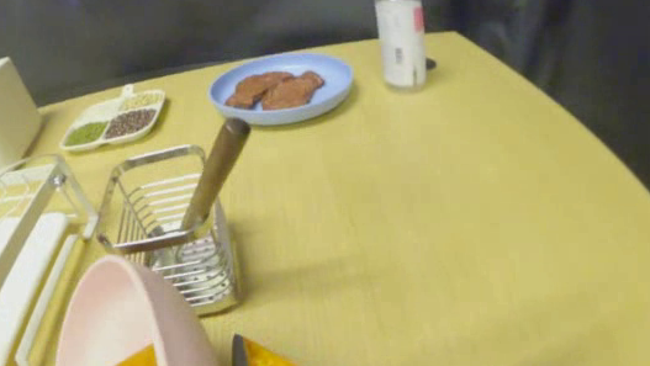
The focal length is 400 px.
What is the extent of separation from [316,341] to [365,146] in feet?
0.84

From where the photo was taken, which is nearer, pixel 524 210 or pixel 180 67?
pixel 524 210

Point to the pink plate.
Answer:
(135, 345)

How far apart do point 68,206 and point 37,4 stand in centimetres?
63.1

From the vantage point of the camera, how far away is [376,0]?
46.5 centimetres

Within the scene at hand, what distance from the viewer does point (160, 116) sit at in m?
0.55

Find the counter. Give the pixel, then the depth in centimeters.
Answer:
(464, 247), 30.4 centimeters

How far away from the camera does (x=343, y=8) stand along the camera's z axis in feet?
2.42

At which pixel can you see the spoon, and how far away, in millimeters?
(217, 174), 197 millimeters

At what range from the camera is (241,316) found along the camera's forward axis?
10.24 inches

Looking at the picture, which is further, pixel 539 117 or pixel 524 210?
pixel 539 117

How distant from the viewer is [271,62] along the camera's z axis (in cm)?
60.2

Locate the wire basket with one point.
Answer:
[170, 223]

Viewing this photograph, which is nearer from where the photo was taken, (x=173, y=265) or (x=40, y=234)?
(x=173, y=265)

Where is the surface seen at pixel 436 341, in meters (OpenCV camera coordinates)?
(0.077, 0.113, 0.235)

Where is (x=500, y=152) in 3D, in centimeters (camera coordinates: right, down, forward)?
(19.2, -3.7, 40.7)

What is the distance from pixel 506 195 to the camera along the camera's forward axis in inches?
13.80

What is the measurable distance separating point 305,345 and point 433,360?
84 millimetres

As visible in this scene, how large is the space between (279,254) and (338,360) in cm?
11.3

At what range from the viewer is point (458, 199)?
0.35 metres

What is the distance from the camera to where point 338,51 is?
704mm
